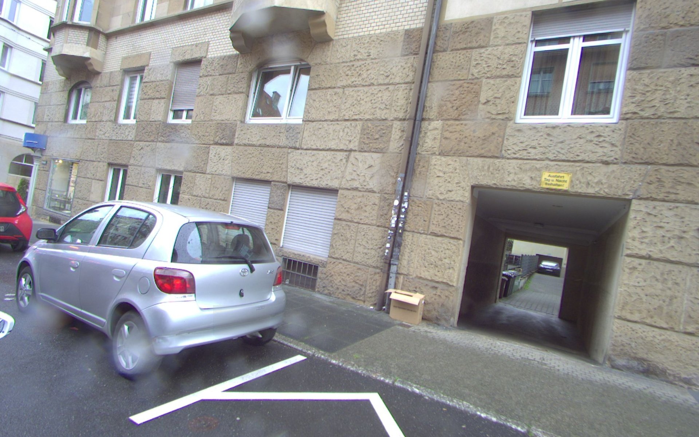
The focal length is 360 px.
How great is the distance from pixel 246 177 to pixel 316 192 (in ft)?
6.97

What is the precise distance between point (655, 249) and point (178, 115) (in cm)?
1228

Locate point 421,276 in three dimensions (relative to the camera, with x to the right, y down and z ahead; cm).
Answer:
(126, 84, 642)

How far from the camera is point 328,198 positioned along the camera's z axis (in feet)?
25.3

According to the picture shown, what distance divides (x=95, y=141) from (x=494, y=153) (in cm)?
1364

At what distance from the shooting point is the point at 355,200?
7.21 metres

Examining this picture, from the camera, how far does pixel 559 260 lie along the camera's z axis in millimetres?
37172

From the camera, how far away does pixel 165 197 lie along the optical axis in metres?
11.5

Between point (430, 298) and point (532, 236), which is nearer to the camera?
point (430, 298)

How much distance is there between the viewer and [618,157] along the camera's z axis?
201 inches

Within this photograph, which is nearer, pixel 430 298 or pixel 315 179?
pixel 430 298

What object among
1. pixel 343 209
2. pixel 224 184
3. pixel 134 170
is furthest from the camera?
pixel 134 170

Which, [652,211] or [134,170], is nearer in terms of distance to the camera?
[652,211]

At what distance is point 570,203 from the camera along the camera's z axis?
628cm

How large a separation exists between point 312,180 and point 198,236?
14.6 feet

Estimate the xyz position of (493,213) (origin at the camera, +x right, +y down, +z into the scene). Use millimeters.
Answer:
(3960, -381, 9982)

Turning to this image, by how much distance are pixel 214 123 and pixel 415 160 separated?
5942 mm

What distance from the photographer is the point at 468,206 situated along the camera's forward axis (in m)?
6.14

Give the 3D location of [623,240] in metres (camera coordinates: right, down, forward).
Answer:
(4.06, 0.17, 5.34)

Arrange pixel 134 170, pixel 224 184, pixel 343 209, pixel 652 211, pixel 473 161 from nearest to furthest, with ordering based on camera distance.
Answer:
pixel 652 211
pixel 473 161
pixel 343 209
pixel 224 184
pixel 134 170

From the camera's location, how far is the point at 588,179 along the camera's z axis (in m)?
5.25

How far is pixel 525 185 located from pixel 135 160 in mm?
11348

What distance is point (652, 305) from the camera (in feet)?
15.7
